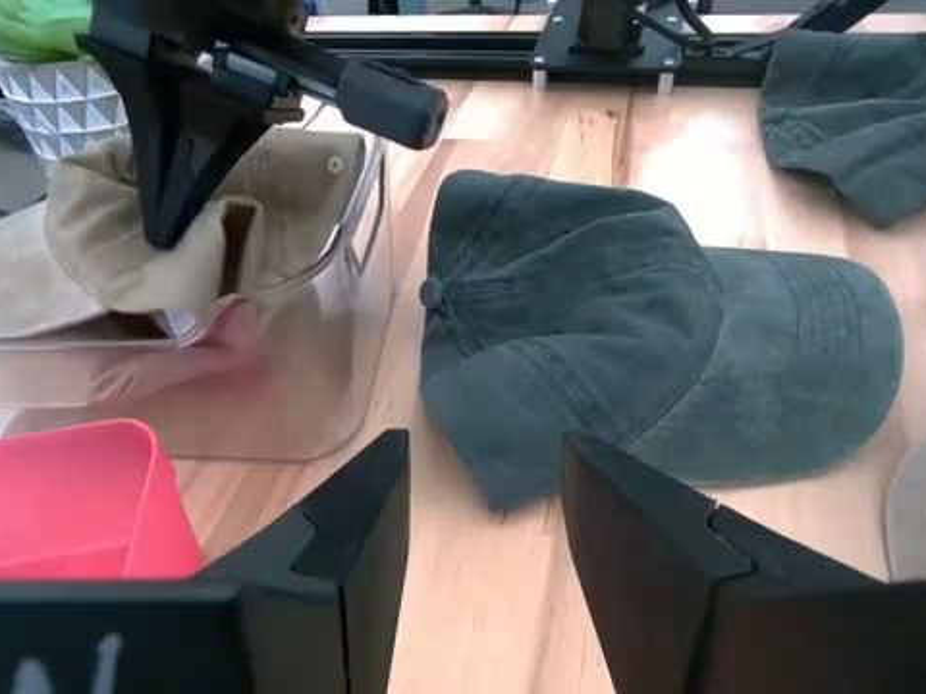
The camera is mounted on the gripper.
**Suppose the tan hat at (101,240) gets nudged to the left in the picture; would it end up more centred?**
No.

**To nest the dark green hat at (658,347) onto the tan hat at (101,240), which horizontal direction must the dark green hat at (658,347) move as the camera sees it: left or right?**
Left.

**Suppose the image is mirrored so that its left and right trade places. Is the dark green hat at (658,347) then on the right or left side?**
Left.

